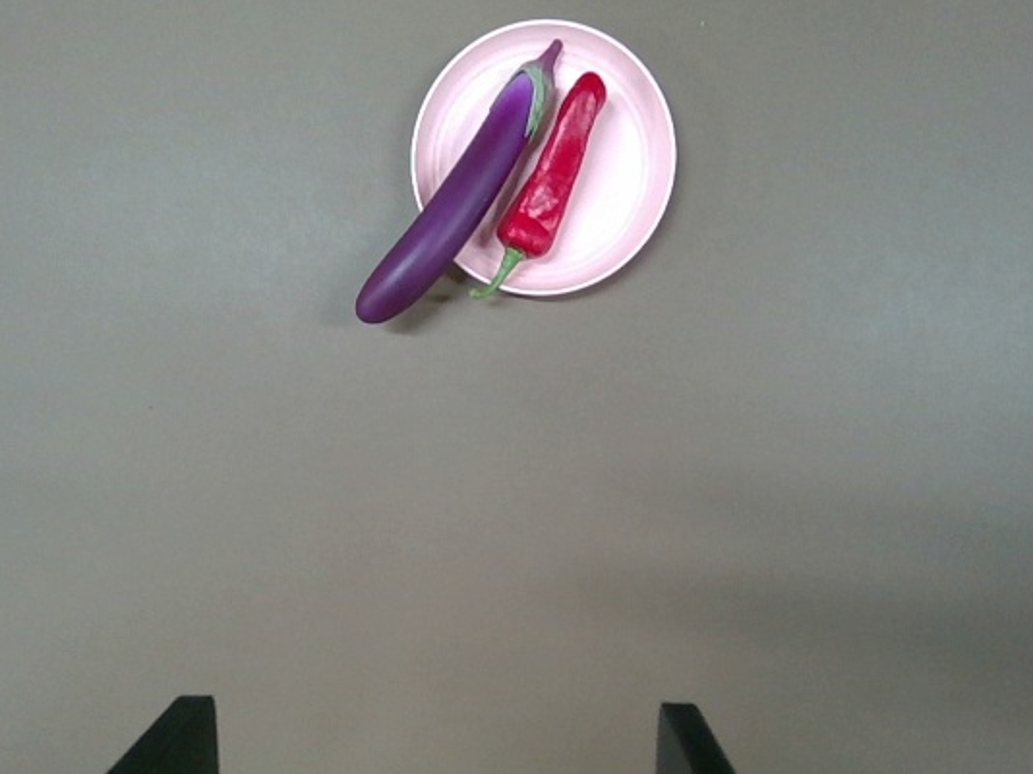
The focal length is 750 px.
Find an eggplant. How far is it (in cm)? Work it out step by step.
Position in the image: (438, 233)
Opposite edges: (373, 323), (552, 70)
Size in the image = √((552 − 373)² + (323 − 70)²) = 310 px
Real size ≈ 22.7 cm
Depth = focal length × real size / size in the image = 750 × 22.7 / 310 = 54.9 cm
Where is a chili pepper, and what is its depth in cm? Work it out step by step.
Position in the image: (529, 227)
Opposite edges: (496, 289), (603, 85)
Size in the image = √((603 − 496)² + (289 − 85)²) = 230 px
Real size ≈ 16.5 cm
Depth = focal length × real size / size in the image = 750 × 16.5 / 230 = 53.8 cm
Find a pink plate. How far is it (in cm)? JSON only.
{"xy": [623, 188], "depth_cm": 57.8}
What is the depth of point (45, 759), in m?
0.699
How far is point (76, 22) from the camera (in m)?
0.589
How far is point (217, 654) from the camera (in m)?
0.670
